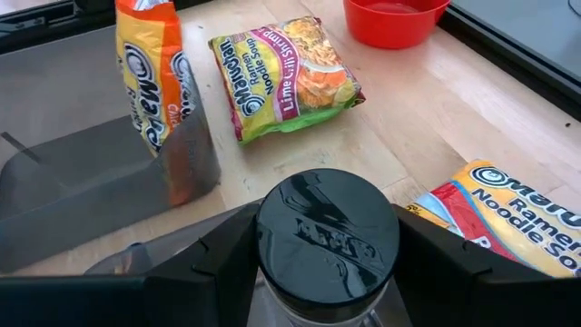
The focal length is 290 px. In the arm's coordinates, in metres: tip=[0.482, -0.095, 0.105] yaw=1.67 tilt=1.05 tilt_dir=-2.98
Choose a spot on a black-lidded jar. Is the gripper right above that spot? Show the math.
Black-lidded jar: pixel (328, 244)
Where the gripper would land: (320, 215)
Error right in the image ≈ 0.002 m
Error up in the image ≈ -0.019 m
Image right, in the arm's axes = (cos(yaw), sin(yaw)) = (cos(1.67), sin(1.67)) = (-0.099, 0.995)
Image up, in the arm's axes = (-sin(yaw), cos(yaw)) = (-0.995, -0.099)
Move = error right · image right + error up · image up = 0.002 · (-0.099, 0.995) + (-0.019) · (-0.995, -0.099) = (0.019, 0.004) m
New position = tip + move = (0.482, -0.095) + (0.019, 0.004) = (0.501, -0.091) m
Length of the move = √(0.019² + 0.004²) = 0.019 m
Lined up (within 0.02 m)? 0.019 < 0.02, so yes
